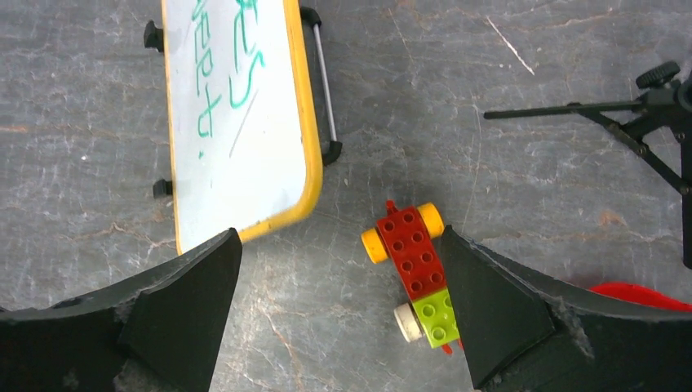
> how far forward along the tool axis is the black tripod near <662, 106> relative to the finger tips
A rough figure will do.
Roughly 10cm ahead of the tips.
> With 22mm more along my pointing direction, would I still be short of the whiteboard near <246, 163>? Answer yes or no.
Yes
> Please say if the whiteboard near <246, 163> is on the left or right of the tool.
The whiteboard near <246, 163>? left.
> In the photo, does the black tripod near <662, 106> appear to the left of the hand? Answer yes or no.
No
